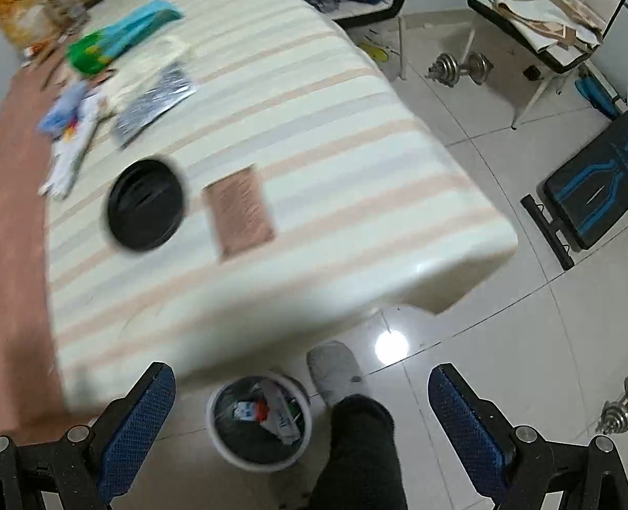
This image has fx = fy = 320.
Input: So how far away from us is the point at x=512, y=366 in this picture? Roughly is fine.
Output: About 82 centimetres.
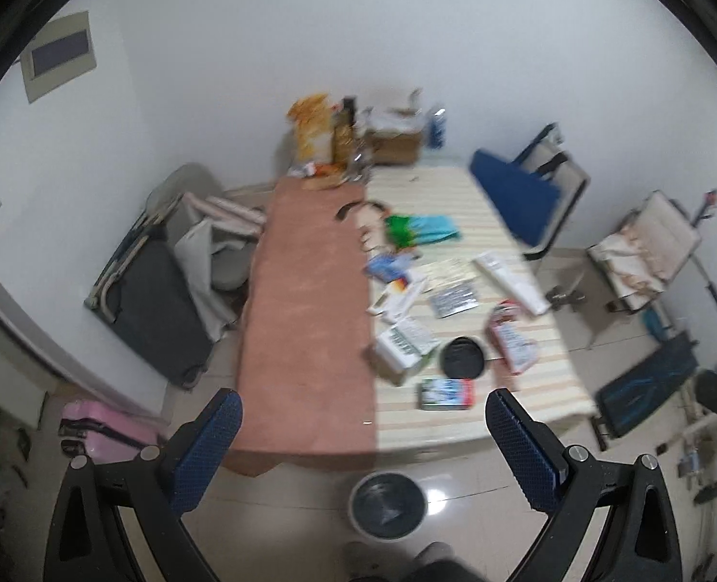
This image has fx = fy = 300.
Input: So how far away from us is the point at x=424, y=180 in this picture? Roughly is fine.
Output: About 94 centimetres.
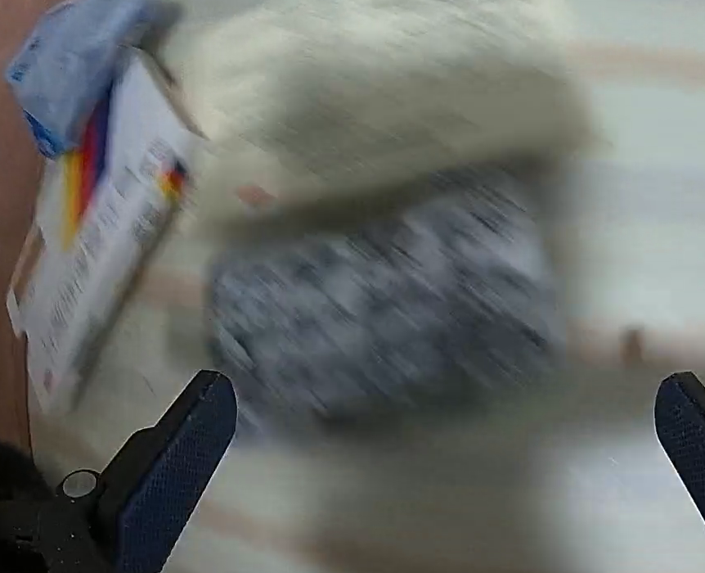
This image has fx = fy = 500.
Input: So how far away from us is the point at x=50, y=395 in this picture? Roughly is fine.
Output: About 20 centimetres.
